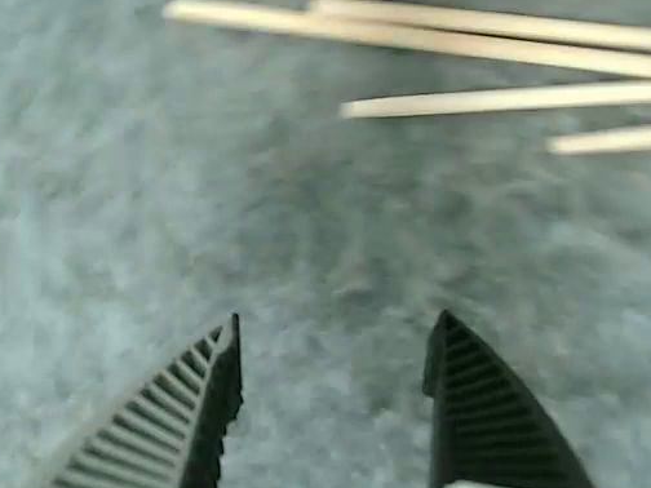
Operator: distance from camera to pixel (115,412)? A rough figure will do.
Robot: The camera is 9cm from pixel (115,412).
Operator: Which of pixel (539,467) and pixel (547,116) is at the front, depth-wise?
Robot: Pixel (539,467) sits closer.
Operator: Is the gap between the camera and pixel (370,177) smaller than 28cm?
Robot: Yes
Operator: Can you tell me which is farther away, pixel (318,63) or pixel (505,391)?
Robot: Pixel (318,63), it's more distant.
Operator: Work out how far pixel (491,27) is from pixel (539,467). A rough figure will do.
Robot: Around 11cm.
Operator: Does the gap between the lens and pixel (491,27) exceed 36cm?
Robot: No
